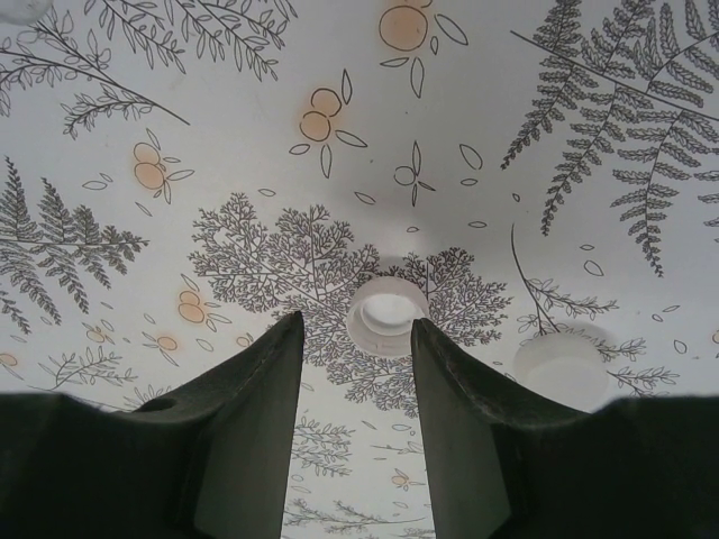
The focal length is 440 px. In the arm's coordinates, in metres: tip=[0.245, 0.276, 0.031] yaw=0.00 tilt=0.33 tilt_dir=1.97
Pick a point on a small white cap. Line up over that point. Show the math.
Small white cap: pixel (385, 308)
Going straight down, the gripper lands at: (362, 299)
Offset right in the picture: about 0.008 m
Offset up in the picture: about -0.007 m
Picture right, in the arm's axes = (cos(yaw), sin(yaw)) = (cos(0.00), sin(0.00)) = (1.000, 0.000)
Picture up, in the arm's axes = (-sin(yaw), cos(yaw)) = (0.000, 1.000)
Move = offset right * picture right + offset up * picture up = 0.008 * (1.000, 0.000) + (-0.007) * (0.000, 1.000) = (0.008, -0.007) m
Goal = tip + move = (0.245, 0.276) + (0.008, -0.007) = (0.253, 0.269) m
Length of the move = sqrt(0.008^2 + (-0.007)^2) = 0.011 m
Lined up before the move (within 0.02 m)? 0.011 < 0.02, so yes
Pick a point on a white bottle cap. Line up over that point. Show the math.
White bottle cap: pixel (557, 365)
Going straight down, the gripper lands at: (362, 299)
Offset right in the picture: about 0.072 m
Offset up in the picture: about -0.019 m
Picture right, in the arm's axes = (cos(yaw), sin(yaw)) = (cos(0.00), sin(0.00)) = (1.000, 0.000)
Picture up, in the arm's axes = (-sin(yaw), cos(yaw)) = (0.000, 1.000)
Move = offset right * picture right + offset up * picture up = 0.072 * (1.000, 0.000) + (-0.019) * (0.000, 1.000) = (0.072, -0.019) m
Goal = tip + move = (0.245, 0.276) + (0.072, -0.019) = (0.317, 0.257) m
Length of the move = sqrt(0.072^2 + (-0.019)^2) = 0.074 m
Lined up before the move (within 0.02 m)? 0.074 >= 0.02, so no
